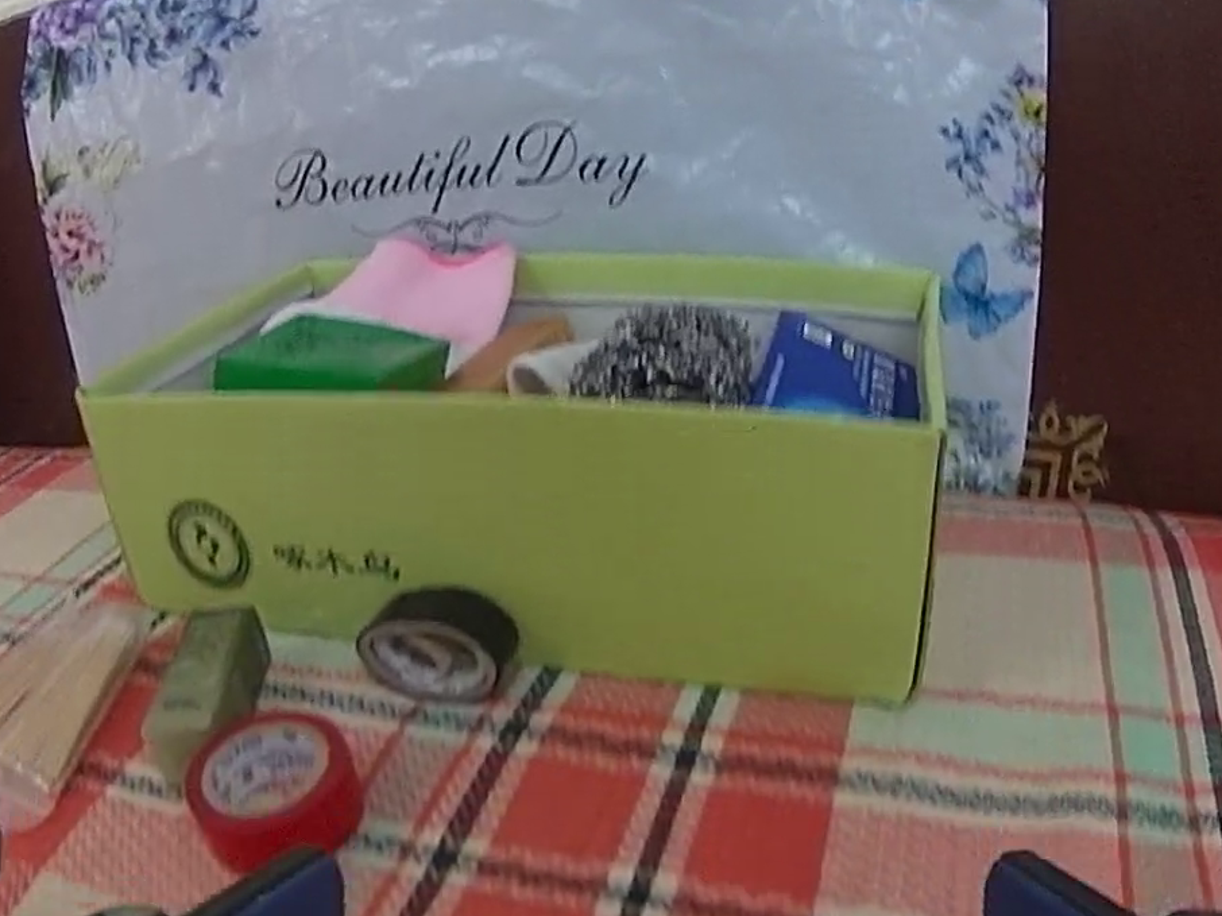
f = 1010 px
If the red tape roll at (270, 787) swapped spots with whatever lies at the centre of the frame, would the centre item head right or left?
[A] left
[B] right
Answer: A
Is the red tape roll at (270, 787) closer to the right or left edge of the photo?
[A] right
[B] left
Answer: B
